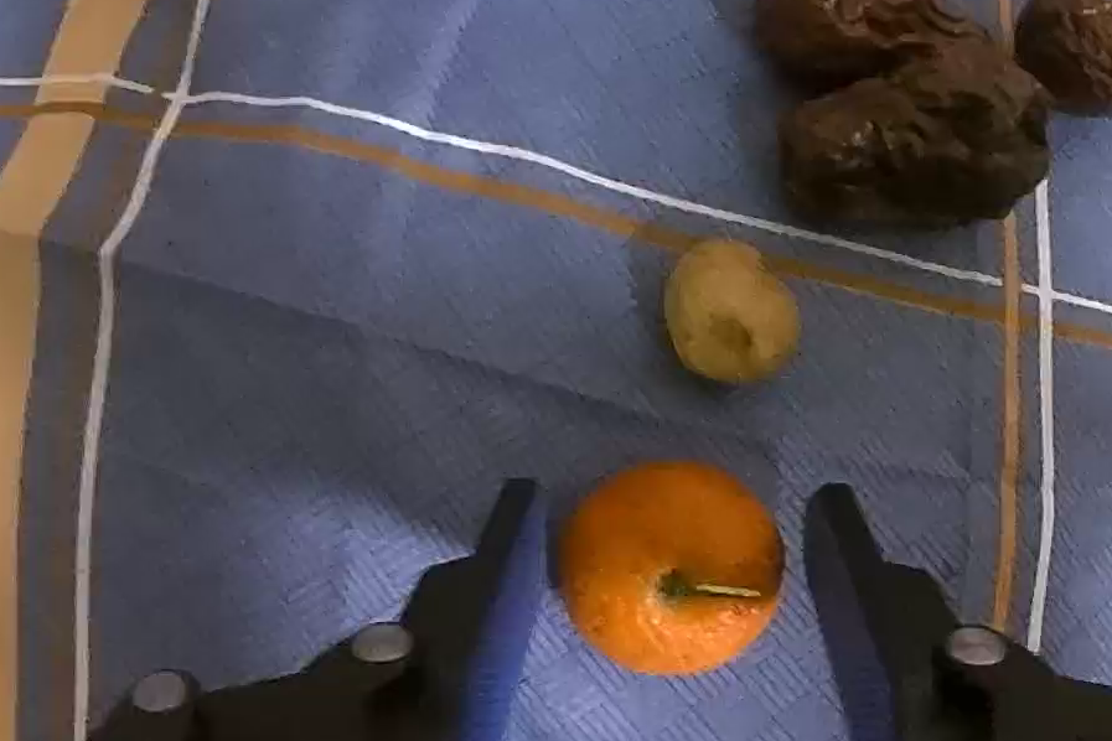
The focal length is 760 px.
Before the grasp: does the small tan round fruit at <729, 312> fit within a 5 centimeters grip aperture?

yes

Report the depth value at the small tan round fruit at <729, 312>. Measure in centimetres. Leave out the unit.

12.7

